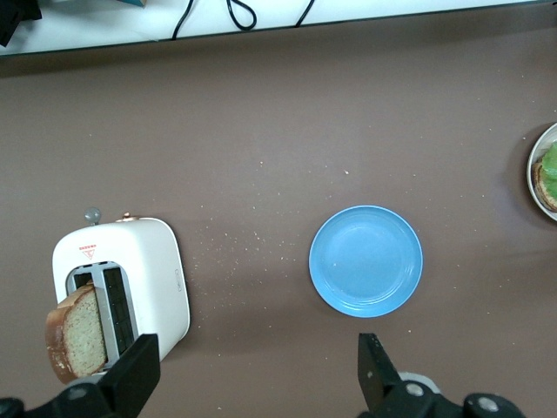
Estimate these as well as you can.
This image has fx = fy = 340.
### Is the toaster closer to the image's right edge than to its left edge?
No.

### Starting at the middle of the photo, does the path to the toaster head away from or towards the right border?
Away from.

